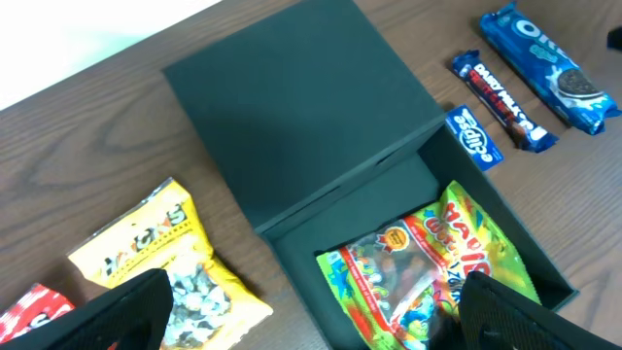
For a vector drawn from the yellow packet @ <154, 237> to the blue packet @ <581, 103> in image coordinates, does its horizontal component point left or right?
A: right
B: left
A
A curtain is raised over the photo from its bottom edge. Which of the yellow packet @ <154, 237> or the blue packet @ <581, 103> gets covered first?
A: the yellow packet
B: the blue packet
A
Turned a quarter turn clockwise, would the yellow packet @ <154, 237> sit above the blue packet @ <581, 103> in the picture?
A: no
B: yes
B
